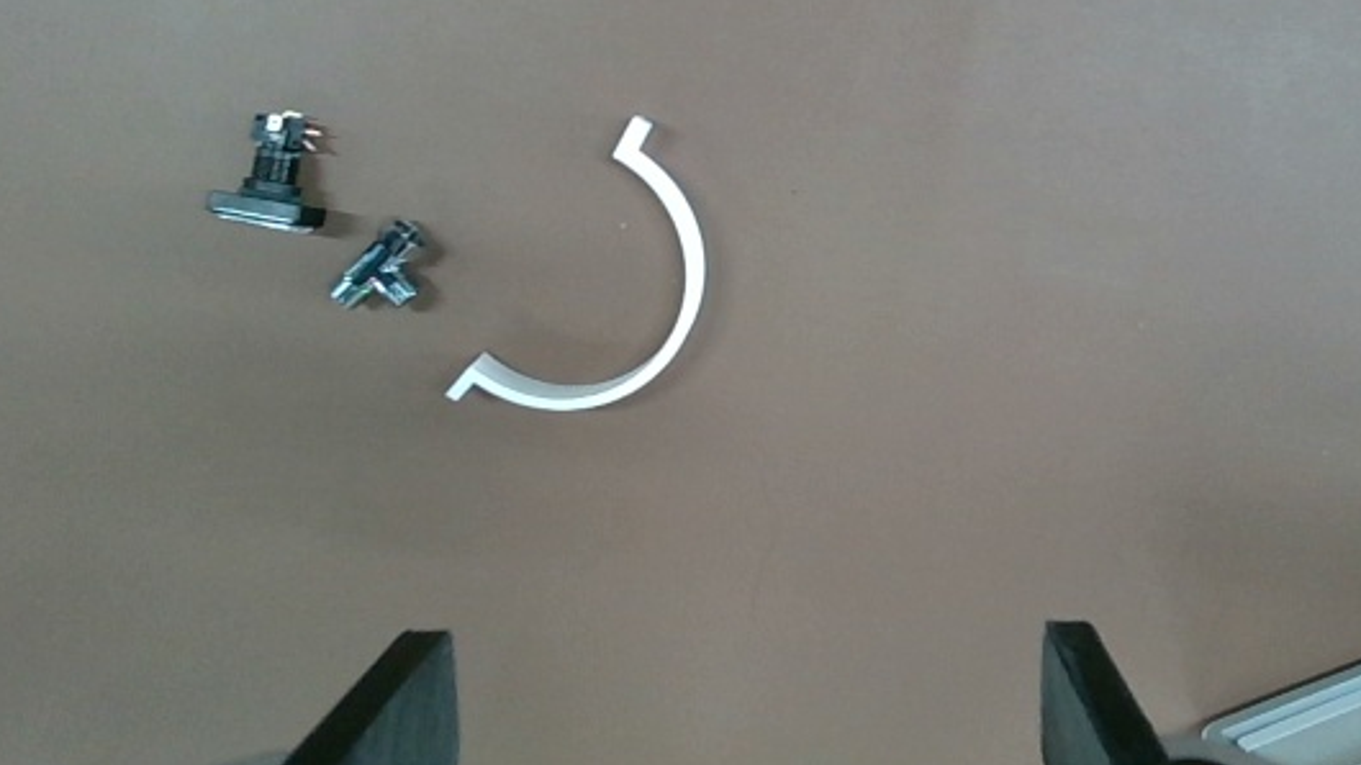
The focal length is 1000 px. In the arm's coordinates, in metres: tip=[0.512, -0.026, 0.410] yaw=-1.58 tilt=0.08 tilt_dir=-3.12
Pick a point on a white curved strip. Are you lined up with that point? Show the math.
White curved strip: at (694, 265)
Where the gripper would land: (797, 258)
Offset right in the picture: about -0.058 m
Offset up in the picture: about -0.002 m
Picture right, in the arm's axes = (cos(yaw), sin(yaw)) = (cos(-1.58), sin(-1.58)) = (-0.009, -1.000)
Picture up, in the arm's axes = (-sin(yaw), cos(yaw)) = (1.000, -0.009)
Move = offset right * picture right + offset up * picture up = -0.058 * (-0.009, -1.000) + (-0.002) * (1.000, -0.009) = (-0.001, 0.058) m
New position = tip + move = (0.512, -0.026) + (-0.001, 0.058) = (0.511, 0.032) m
Distance to move = sqrt((-0.001)^2 + 0.058^2) = 0.058 m
Lined up (within 0.02 m)? 0.058 >= 0.02, so no
